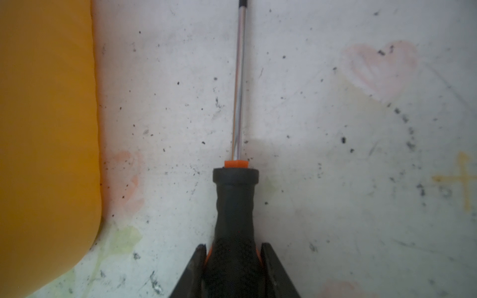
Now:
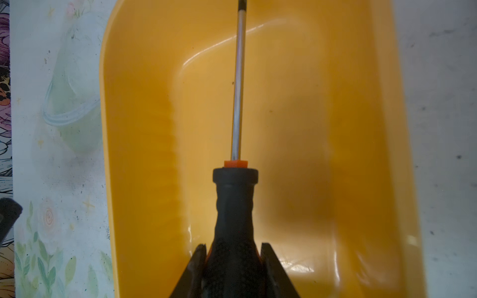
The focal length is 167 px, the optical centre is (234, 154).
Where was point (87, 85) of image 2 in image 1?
out of view
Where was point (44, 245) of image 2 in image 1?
out of view
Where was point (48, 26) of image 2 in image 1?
out of view
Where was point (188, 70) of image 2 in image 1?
out of view
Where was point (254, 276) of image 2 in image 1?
on the gripper
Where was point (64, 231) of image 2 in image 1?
out of view
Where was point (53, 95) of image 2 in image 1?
out of view
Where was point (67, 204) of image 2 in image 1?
out of view
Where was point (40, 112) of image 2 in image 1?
out of view
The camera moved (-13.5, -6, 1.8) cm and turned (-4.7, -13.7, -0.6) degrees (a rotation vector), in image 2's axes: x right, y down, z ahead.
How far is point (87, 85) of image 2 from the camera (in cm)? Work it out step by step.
In image 1: out of view, so can't triangulate
Depth ≈ 25.4 cm
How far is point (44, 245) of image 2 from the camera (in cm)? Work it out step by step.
In image 1: out of view, so can't triangulate
Depth ≈ 33.4 cm
